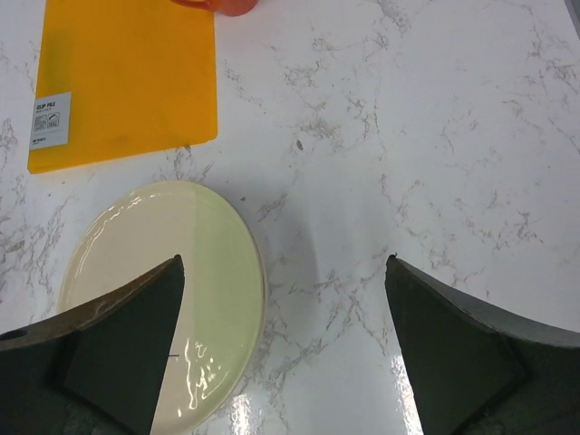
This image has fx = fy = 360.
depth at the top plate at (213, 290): 29.0 centimeters
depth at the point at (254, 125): 38.5 centimeters
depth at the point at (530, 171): 31.2 centimeters
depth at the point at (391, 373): 29.5 centimeters
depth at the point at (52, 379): 6.7 centimeters
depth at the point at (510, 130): 32.4 centimeters
